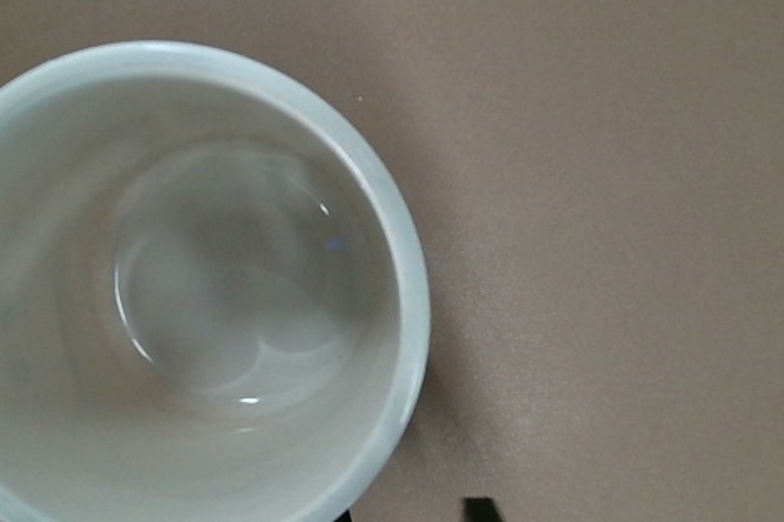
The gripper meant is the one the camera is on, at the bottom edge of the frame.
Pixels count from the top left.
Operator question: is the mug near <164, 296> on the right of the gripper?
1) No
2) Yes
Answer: 1) No
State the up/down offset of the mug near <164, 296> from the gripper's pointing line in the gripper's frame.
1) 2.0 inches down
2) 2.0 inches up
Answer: 2) 2.0 inches up
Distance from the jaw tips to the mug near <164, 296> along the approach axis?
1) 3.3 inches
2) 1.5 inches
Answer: 2) 1.5 inches
